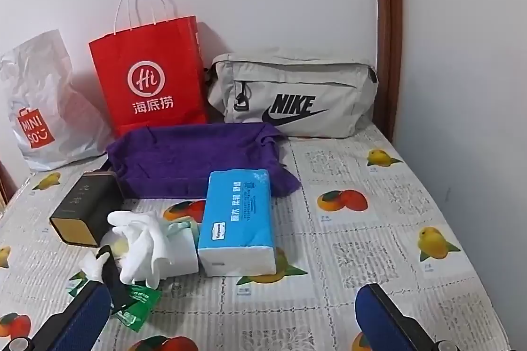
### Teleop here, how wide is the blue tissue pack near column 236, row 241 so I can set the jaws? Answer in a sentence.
My estimate is 0.084 m.

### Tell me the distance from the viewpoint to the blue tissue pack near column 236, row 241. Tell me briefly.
Approximately 0.328 m.

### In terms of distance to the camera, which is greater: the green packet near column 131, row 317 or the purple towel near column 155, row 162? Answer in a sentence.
My answer is the purple towel.

